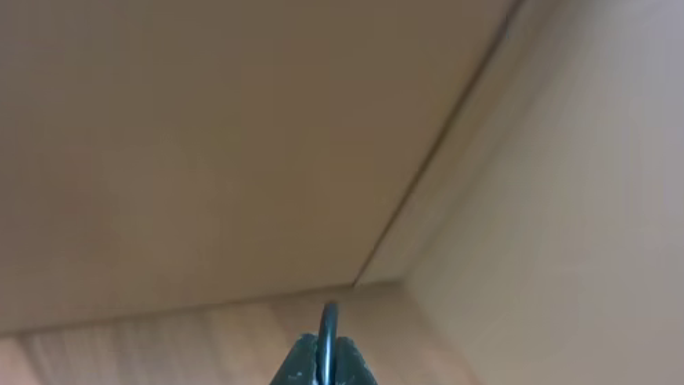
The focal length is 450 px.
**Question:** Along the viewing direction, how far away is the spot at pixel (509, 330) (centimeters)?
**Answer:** Its depth is about 67.1 cm.

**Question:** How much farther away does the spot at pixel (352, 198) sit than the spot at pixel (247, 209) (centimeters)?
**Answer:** Approximately 7.9 cm.

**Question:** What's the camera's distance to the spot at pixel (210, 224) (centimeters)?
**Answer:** I'd estimate 50.1 cm.

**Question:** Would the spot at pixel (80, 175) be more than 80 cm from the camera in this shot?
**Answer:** No

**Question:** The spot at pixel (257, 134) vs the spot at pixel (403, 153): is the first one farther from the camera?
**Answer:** No

